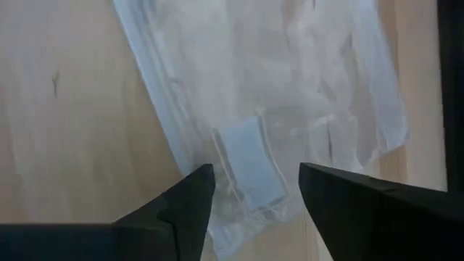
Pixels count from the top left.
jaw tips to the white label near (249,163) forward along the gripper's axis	1.1cm
